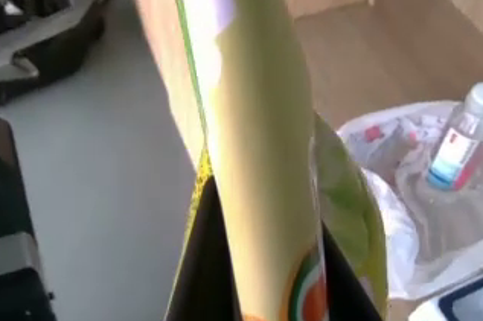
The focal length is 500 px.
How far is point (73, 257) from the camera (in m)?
1.520
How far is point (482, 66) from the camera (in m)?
0.837
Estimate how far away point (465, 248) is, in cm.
60.6
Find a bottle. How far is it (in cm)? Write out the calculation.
Position in the image: (474, 117)
Edges: (447, 126), (480, 143)
Apparent size = √((480 - 447)² + (143 - 126)²) = 37 px
Actual size ≈ 4.1 cm
Distance = focal length · actual size / apparent size = 500 · 4.1 / 37 = 55.4 cm
